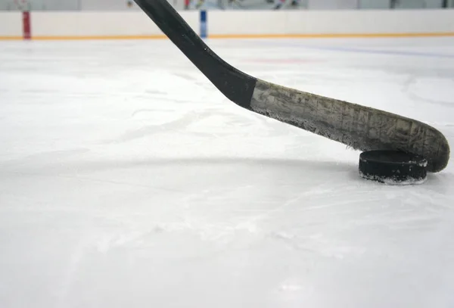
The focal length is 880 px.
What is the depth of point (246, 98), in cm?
101.6
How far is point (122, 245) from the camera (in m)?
0.920
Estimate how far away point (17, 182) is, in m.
1.011
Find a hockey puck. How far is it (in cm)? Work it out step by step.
Position in the image: (393, 167)
Edges: (359, 163), (426, 170)
Size in the image = √((426 − 359)² + (170 − 163)²) = 67 px
Real size ≈ 7.6 cm
Distance = focal length × real size / size in the image = 880 × 7.6 / 67 = 99.8 cm
